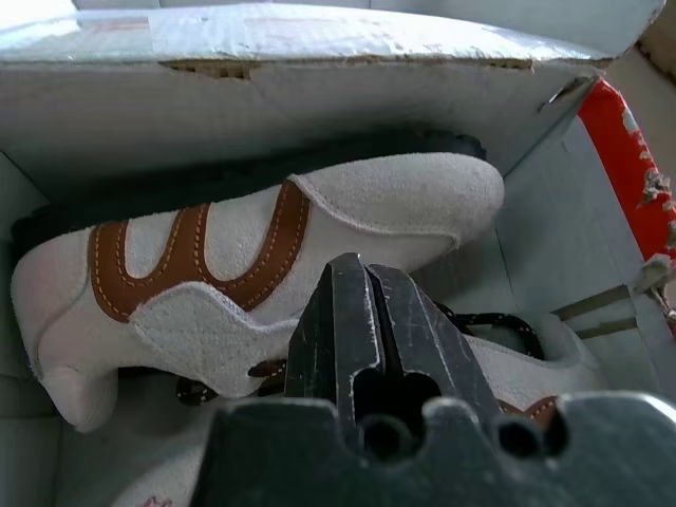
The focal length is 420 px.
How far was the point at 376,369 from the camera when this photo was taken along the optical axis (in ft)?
0.205

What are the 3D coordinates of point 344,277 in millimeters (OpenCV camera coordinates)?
(2, 5, 82)

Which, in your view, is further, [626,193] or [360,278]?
[626,193]

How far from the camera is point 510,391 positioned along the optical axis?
0.409 ft

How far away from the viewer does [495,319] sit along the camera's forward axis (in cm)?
16.2

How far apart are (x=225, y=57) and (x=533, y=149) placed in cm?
12.6

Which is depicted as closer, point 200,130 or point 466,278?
point 200,130

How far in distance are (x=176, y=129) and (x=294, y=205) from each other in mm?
42

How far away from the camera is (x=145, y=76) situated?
0.347ft

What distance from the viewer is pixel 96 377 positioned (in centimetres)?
13.4

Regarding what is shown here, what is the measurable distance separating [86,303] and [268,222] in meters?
0.061

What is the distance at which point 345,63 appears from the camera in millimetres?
112

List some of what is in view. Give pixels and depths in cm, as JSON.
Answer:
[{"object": "shoes", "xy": [265, 248], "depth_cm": 12.9}]

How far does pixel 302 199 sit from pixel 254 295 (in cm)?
3.3

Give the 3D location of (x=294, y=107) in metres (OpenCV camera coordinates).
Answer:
(-0.011, -0.043, 0.123)

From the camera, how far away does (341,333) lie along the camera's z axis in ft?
0.225

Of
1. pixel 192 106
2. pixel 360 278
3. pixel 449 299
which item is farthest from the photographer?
pixel 449 299

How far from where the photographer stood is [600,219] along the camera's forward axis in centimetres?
14.3
